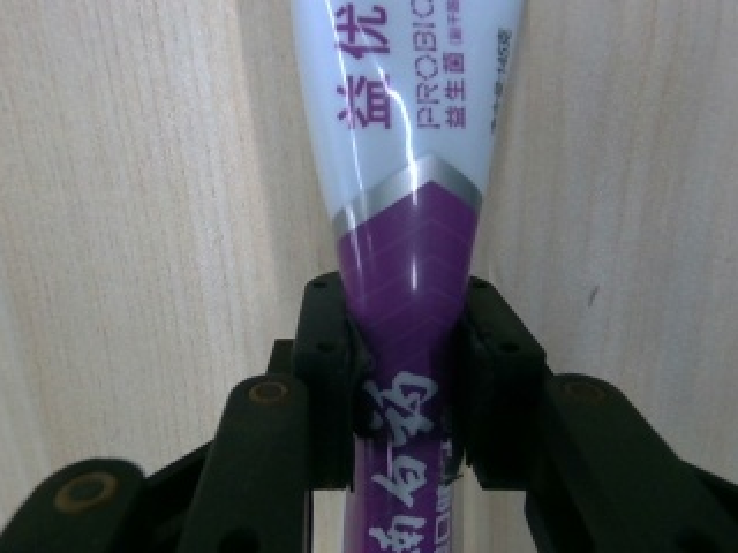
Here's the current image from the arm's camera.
Question: Hey, which is nearer the camera, point (88, 210) or the tube at (409, 173)?
Answer: It looks like the tube at (409, 173) is nearer.

Question: Estimate how far from the lens point (125, 376) is.
Answer: Looks like 11.7 centimeters.

Question: Point (432, 134) is how far from the camera?
Answer: Close to 7.5 centimeters.

Question: What depth would a depth sensor at the camera report for point (656, 31)?
Answer: Maybe 10.2 centimeters.

Question: Report the depth value at point (139, 93).
Answer: Looks like 10.0 centimeters.

Question: Compute the depth of point (688, 305) in camera coordinates.
Answer: The depth is 11.9 centimeters.

Question: how far away is point (656, 206) from the camera in this shot
Answer: I'd estimate 11.2 centimeters.

